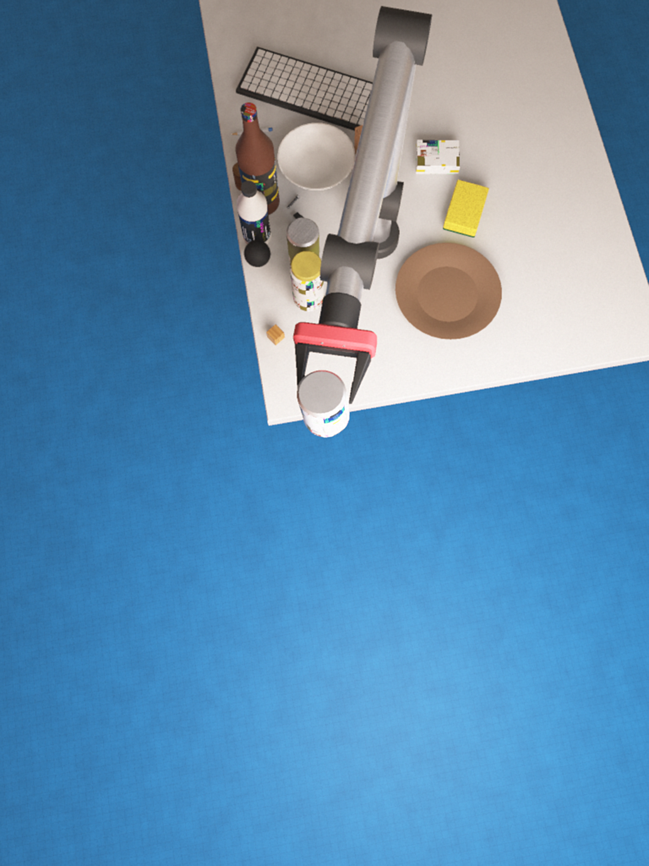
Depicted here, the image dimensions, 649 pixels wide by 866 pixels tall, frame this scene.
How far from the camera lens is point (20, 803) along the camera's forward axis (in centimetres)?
215.4

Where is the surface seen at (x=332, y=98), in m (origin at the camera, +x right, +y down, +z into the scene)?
(0.018, -0.761, 1.803)

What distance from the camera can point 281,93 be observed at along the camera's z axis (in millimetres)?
1804

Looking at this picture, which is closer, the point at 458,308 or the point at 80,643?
the point at 458,308

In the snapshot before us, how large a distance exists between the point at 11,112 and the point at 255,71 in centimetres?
137.5

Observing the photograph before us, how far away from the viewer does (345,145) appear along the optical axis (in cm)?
175.7

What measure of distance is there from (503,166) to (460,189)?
0.13 metres

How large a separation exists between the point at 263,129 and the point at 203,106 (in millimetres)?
1131

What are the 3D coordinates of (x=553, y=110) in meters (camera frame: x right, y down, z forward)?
(0.523, -0.735, 1.804)

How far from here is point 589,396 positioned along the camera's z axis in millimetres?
2465

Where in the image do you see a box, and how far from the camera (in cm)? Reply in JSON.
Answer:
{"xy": [438, 156], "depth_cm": 173.9}

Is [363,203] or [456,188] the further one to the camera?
[456,188]

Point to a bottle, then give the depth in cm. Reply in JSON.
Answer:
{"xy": [257, 157], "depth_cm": 154.5}

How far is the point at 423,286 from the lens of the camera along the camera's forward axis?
1679 mm

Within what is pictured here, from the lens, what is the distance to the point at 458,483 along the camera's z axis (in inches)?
94.16

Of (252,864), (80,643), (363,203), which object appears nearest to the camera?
(363,203)

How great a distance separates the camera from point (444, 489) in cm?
238.7

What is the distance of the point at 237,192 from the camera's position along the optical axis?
1.75m

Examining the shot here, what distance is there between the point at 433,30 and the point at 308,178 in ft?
1.63
